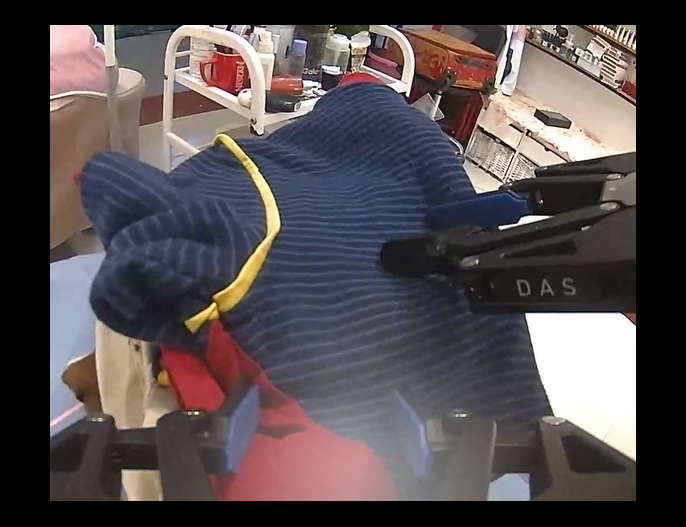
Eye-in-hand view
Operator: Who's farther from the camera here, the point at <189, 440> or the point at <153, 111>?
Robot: point at <153, 111>
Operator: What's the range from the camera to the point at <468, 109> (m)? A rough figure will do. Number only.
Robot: 2.0
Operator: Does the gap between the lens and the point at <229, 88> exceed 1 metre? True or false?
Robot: false
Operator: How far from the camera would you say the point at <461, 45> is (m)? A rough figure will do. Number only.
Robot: 1.8
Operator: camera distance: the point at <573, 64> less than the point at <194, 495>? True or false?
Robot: false
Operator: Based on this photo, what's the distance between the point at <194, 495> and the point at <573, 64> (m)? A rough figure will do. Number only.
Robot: 2.2
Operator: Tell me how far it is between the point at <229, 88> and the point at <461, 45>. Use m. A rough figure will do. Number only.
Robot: 1.4
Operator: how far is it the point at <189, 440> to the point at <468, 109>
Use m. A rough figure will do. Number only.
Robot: 2.2
